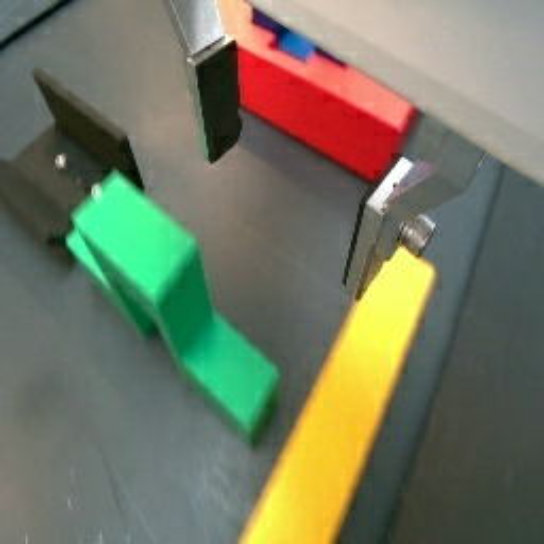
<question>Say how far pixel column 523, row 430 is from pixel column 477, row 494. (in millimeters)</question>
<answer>36 millimeters.</answer>
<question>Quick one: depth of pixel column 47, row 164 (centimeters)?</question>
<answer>31.5 centimeters.</answer>
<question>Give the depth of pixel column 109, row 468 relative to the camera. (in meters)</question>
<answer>0.213 meters.</answer>
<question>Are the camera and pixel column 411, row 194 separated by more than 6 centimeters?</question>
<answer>Yes.</answer>
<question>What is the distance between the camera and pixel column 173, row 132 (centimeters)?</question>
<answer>34.0 centimeters.</answer>
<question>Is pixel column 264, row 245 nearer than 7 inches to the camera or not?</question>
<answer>No.</answer>
